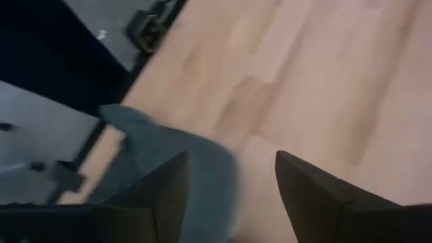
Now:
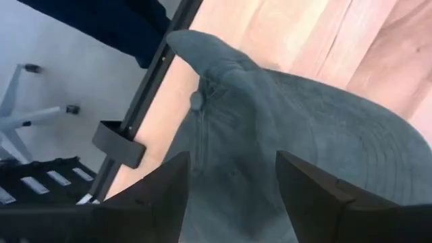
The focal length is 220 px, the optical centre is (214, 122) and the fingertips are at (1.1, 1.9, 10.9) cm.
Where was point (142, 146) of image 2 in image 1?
[82, 178]
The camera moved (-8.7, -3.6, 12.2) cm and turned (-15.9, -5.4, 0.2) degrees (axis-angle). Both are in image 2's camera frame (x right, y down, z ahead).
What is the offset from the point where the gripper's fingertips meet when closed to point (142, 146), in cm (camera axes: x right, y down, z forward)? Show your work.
In image 1: (82, 178)
Lens distortion: small
Without the rotation = (82, 178) rotated by (15.9, 5.4, -0.2) degrees = (112, 115)
Parallax in y = 115 − 146 = -31 px
Pixels from centre = 115 − 122 = -7 px
Depth = (focal length × move down − pixels from centre × move ahead) / parallax = (220 × (-3.6) − (-7) × 12.2) / (-31) = (-792 − (-85.4)) / (-31) = -706.6 / (-31) = 22.8 cm
Right of the camera = (x − centre x) × depth / focal length = (142 − 214) × 22.8 / 220 = -7.5 cm
Down from the camera = (y − centre y) × depth / focal length = (146 − 122) × 22.8 / 220 = 2.5 cm
Offset = (right, down, depth) − fingertips = (-7.5, 2.5, 22.8) − (1.1, 1.9, 10.9) = (-8.6, 0.6, 11.9) cm
If I closed now, would that point be between the fingertips? no
